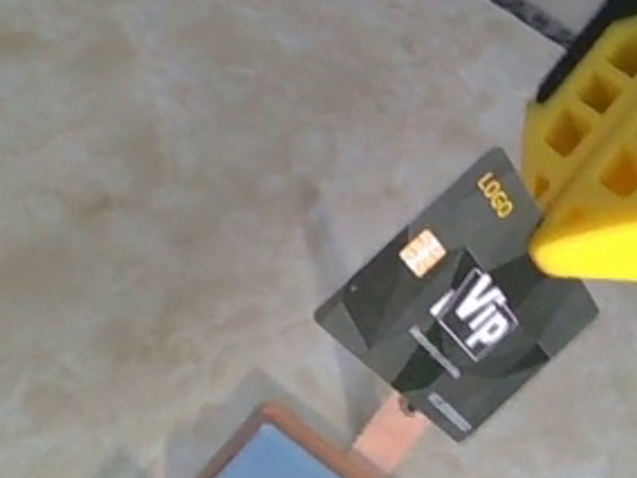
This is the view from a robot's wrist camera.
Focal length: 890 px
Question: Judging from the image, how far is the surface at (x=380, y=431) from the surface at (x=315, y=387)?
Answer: Just about 1.5 inches.

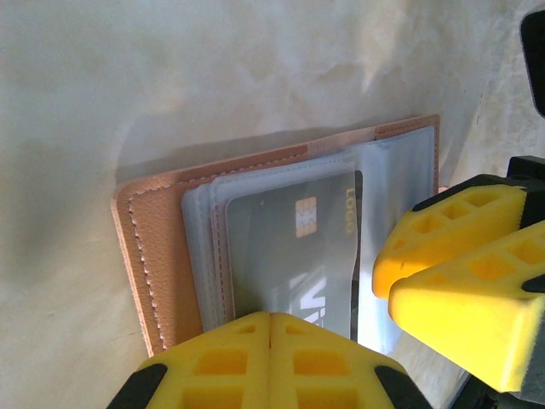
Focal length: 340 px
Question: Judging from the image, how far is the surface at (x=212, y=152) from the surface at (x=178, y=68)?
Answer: Just about 0.9 inches.

